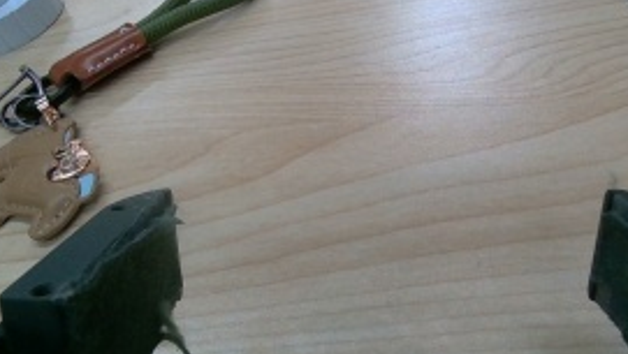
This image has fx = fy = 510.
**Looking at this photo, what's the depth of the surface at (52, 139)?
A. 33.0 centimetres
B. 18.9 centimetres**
B

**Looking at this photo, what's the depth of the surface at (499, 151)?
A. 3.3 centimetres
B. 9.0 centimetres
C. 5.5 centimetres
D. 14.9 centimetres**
D

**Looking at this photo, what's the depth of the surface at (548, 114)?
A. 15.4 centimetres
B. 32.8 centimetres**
A

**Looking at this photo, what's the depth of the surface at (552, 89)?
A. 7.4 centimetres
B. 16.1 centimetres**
B

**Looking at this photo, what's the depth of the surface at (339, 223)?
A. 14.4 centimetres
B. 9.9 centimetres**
A

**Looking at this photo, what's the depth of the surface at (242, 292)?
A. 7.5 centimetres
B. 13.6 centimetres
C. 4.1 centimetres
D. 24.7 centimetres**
B

